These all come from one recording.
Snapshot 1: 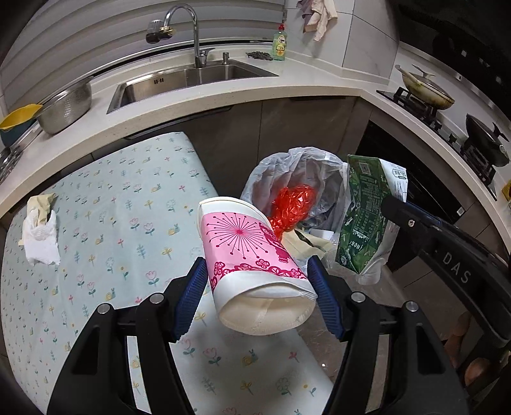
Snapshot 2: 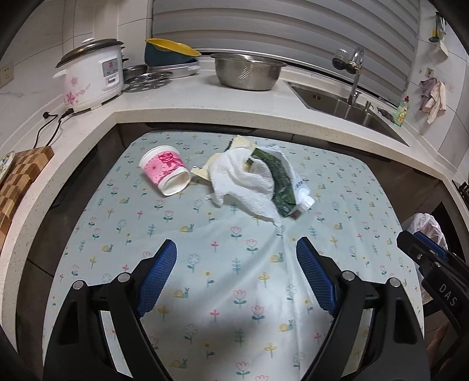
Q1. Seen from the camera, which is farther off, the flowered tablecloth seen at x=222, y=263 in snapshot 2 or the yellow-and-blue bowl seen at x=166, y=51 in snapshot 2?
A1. That would be the yellow-and-blue bowl.

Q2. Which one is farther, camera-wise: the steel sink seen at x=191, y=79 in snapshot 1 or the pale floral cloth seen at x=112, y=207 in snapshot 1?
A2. That would be the steel sink.

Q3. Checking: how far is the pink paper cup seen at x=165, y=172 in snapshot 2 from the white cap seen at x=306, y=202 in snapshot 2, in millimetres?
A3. I'd say 231 millimetres.

